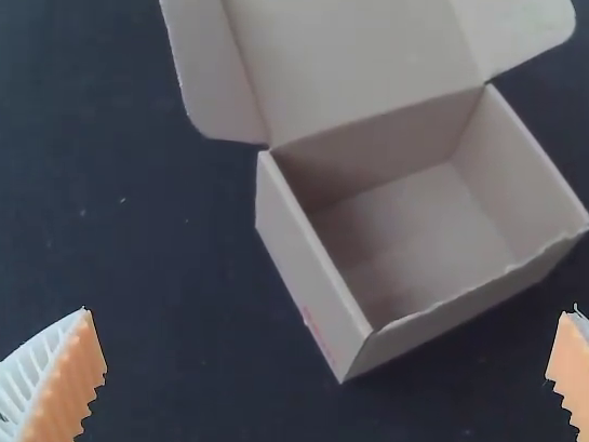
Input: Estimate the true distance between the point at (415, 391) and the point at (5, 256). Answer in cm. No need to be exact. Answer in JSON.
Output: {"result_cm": 30}
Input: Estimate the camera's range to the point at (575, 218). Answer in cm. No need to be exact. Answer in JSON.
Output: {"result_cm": 34}
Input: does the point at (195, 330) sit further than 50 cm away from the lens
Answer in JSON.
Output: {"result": false}
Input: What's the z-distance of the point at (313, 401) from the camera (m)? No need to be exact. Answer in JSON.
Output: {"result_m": 0.36}
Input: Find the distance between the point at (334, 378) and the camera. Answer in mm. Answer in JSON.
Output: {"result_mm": 366}
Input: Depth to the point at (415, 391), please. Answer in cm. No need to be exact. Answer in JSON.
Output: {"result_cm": 36}
